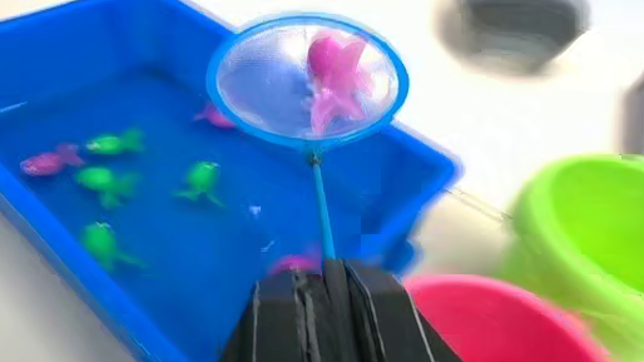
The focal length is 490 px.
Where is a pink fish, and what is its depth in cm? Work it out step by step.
Location: (48, 163)
Opposite edges: (21, 171), (77, 152)
Span in pixels = √((77 - 21)² + (171 - 152)²) = 59 px
Physical span ≈ 3.7 cm
Depth = focal length × physical span / span in pixels = 490 × 3.7 / 59 = 30.7 cm
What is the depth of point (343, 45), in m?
0.194
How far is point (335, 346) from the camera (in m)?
0.067
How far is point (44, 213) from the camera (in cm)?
23.0
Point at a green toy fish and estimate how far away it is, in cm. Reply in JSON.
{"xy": [98, 241], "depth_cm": 28.4}
